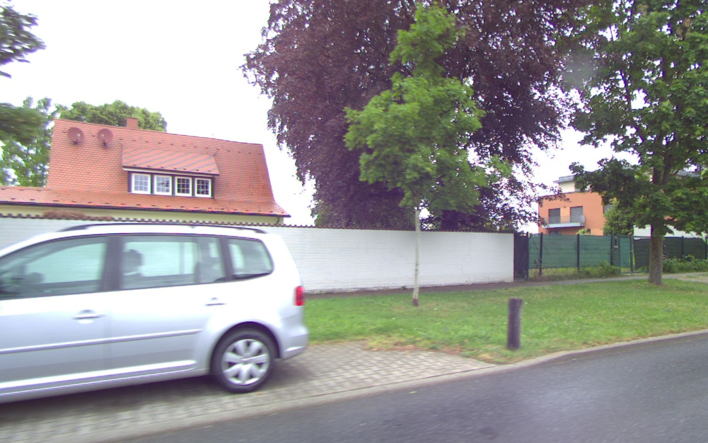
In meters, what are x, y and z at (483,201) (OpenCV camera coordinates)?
(4.85, -0.72, 16.64)

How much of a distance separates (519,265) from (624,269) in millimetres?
6655

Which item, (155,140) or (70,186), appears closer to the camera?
(70,186)

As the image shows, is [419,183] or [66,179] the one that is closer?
[419,183]

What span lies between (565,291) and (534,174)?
6.21 metres

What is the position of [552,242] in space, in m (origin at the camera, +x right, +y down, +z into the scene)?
(8.65, 0.87, 19.18)

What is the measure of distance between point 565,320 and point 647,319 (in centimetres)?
180

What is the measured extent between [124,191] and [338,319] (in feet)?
73.8

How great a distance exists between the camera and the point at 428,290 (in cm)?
1300

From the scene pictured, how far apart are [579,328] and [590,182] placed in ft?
35.8

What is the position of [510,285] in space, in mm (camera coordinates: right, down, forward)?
(5322, 2073, 14923)

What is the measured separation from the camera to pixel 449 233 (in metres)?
16.4

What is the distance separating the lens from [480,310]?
907 centimetres

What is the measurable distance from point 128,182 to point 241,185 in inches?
261

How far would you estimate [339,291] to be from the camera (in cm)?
1403

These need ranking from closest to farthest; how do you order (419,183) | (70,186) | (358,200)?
(419,183) < (358,200) < (70,186)

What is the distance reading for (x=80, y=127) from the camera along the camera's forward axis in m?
28.0

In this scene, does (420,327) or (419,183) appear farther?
(419,183)

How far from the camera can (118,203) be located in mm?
23696

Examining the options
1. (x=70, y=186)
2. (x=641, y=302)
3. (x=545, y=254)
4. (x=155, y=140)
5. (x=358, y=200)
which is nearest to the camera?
(x=641, y=302)

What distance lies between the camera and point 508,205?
17209mm

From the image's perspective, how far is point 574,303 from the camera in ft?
34.7

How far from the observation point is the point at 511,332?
618cm
